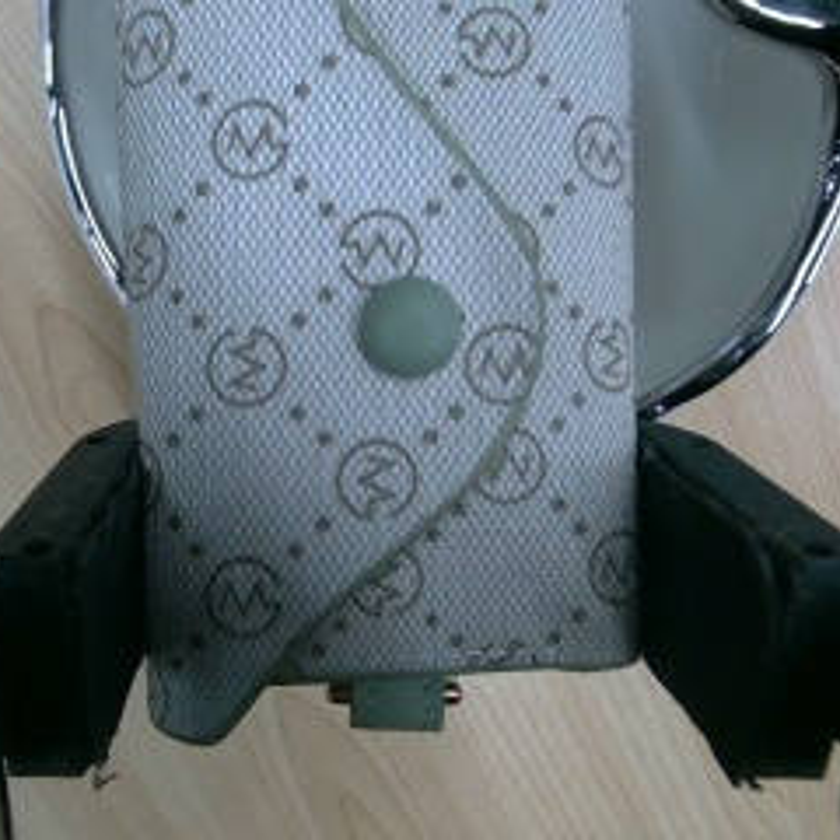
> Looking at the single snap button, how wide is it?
0.4 inches.
